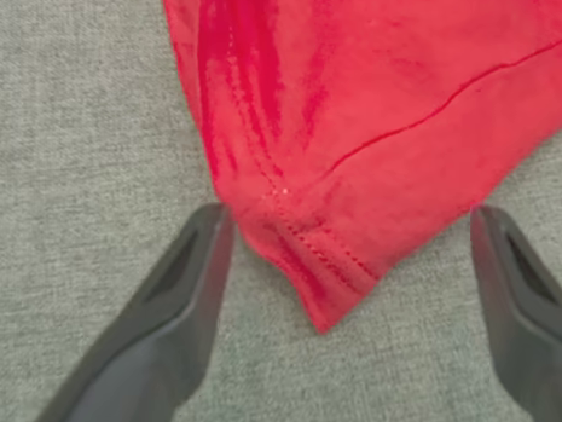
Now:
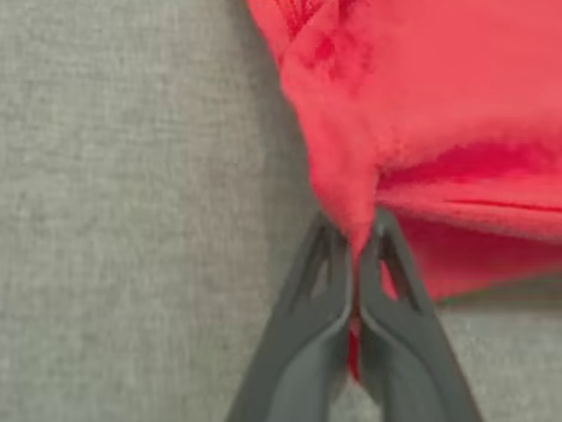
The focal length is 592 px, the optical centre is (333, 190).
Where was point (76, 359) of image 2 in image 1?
[159, 14]
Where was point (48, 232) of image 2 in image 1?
out of view
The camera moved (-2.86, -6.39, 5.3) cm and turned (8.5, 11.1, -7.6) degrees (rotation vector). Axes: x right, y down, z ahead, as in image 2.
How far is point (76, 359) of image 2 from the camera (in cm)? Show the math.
Match in image 1: (159, 14)
Lens distortion: small
With the camera's turn undone = (159, 14) rotated by (-8.5, -11.1, 7.6) degrees = (55, 67)
Disparity in y = 67 - 359 = -292 px
Pixels from centre = 67 - 190 = -123 px
Depth = (focal length * move down - pixels from centre * move ahead) / disparity = (592 * (-6.39) - (-123) * 5.3) / (-292) = (-3782.88 - (-651.9)) / (-292) = -3130.98 / (-292) = 10.7 cm
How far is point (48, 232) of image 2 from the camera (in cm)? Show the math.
Match in image 1: out of view, so can't triangulate
Estimated depth ≈ 11.7 cm
